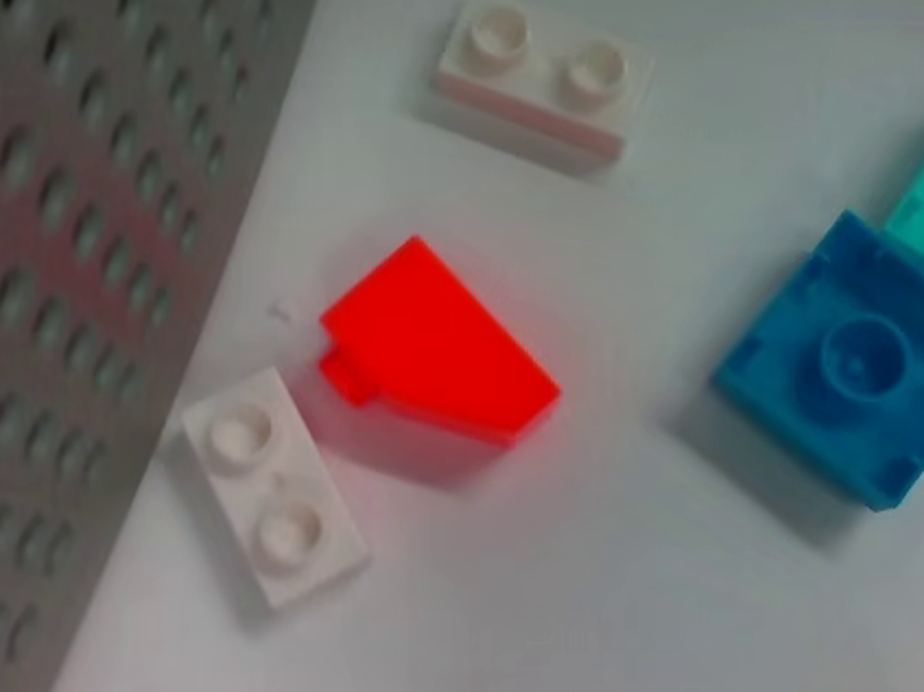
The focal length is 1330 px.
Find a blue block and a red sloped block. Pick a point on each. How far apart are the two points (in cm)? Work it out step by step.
Blue block: pixel (861, 363), depth ≈ 19.7 cm
Red sloped block: pixel (416, 341), depth ≈ 19.0 cm
Gap across the image ≈ 6.5 cm
Depth gap = 19.7 − 19.0 = 0.7 cm
Straight-line distance = √(gap across the image² + depth gap²) = √(6.5² + 0.7²) = 6.5 cm
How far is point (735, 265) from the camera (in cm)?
20.9
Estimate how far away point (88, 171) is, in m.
0.13
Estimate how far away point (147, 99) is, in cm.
14.2
